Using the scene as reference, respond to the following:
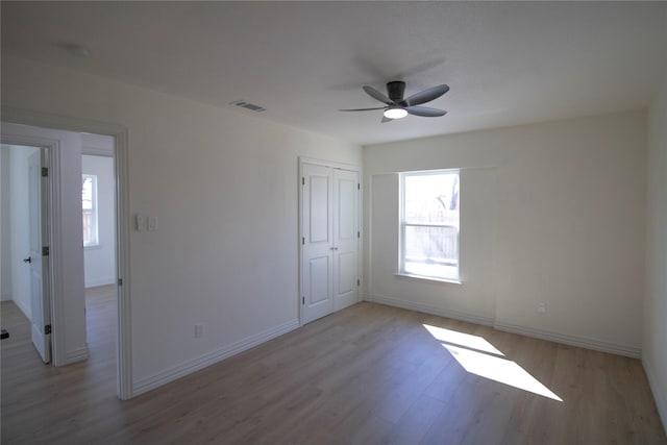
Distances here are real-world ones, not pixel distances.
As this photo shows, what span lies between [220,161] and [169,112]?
0.64 m

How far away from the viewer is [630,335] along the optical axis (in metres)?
3.55

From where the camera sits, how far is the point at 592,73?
2.54 meters

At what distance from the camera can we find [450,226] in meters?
4.83

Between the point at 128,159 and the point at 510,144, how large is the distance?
4173mm

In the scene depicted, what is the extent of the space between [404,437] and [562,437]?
109cm

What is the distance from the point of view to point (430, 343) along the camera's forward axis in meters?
3.88

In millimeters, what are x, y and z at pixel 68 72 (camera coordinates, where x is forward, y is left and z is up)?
(2451, 1947, 1102)

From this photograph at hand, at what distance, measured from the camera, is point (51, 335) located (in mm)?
3365

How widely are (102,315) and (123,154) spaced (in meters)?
3.36

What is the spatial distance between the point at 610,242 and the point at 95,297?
7648mm

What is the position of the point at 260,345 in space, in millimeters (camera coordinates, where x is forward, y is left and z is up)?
(3840, 845, -1414)

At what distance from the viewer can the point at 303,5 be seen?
169cm

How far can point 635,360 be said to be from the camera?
3.47m

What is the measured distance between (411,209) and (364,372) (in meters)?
2.78

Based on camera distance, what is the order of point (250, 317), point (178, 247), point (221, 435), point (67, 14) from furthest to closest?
point (250, 317)
point (178, 247)
point (221, 435)
point (67, 14)

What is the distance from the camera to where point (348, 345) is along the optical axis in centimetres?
386

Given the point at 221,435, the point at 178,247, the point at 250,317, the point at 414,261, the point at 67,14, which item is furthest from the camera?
the point at 414,261

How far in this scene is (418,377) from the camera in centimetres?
311

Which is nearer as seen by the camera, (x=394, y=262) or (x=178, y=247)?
(x=178, y=247)

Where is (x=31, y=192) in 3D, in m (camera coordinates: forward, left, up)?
(3.64, 3.29, 0.33)

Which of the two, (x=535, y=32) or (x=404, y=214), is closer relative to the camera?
(x=535, y=32)

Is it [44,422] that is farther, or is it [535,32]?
[44,422]
